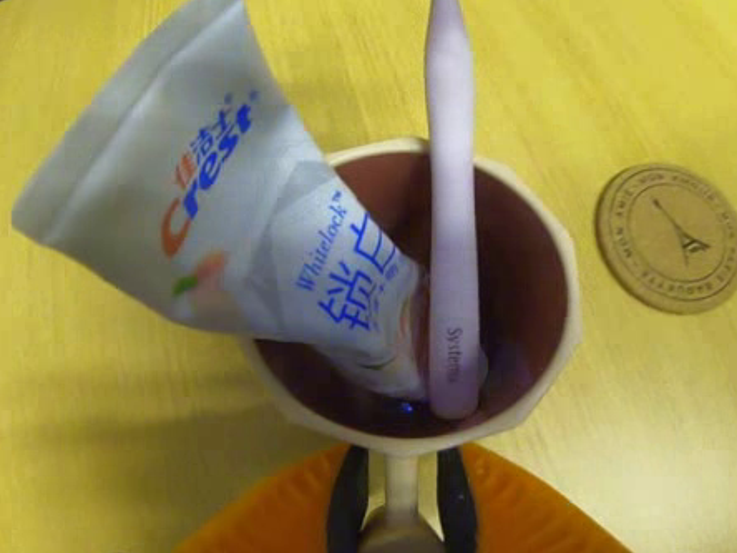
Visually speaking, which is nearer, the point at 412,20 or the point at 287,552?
the point at 287,552

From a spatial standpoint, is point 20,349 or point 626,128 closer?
point 20,349

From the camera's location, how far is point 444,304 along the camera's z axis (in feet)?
0.378

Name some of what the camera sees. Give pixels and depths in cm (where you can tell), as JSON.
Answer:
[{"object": "toothpaste", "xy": [229, 205], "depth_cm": 7.2}, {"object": "tabletop", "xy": [14, 399], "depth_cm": 21.5}, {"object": "coaster", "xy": [669, 216], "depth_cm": 24.4}, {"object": "cup", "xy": [522, 289]}, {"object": "toothbrush", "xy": [444, 132], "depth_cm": 11.6}]

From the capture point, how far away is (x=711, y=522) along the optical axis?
0.632 ft

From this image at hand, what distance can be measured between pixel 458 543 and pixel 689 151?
0.906 ft

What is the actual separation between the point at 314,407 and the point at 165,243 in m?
0.060

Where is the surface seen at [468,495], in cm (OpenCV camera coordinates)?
(2.2, 5.8, 11.2)

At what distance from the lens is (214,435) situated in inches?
8.48

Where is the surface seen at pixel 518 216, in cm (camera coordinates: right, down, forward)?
(3.7, -1.6, 12.8)

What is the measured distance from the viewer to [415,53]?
0.282m

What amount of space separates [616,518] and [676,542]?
3.9 cm

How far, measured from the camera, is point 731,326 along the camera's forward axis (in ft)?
0.742

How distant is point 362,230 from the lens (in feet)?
0.310

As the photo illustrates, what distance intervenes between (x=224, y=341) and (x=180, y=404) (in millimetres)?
39

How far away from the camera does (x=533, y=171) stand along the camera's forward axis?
0.256m

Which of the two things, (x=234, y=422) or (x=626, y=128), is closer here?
(x=234, y=422)

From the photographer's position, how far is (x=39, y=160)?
26.1 centimetres
